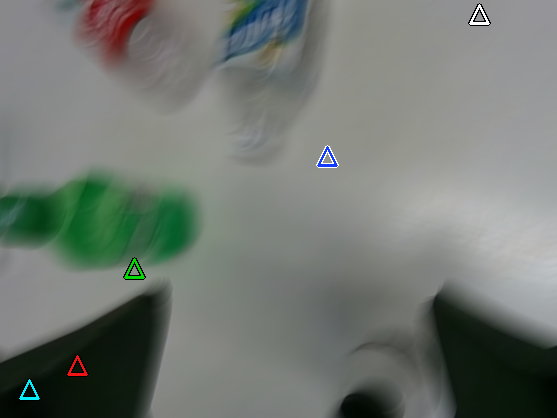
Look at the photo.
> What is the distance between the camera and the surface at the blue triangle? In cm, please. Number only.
37
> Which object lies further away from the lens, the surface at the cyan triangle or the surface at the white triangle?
surface at the white triangle
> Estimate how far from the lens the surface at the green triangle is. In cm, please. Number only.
42
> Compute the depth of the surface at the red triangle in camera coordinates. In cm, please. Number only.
9
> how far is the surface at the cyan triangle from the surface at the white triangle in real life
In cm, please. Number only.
37
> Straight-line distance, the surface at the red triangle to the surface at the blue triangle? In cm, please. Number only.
30
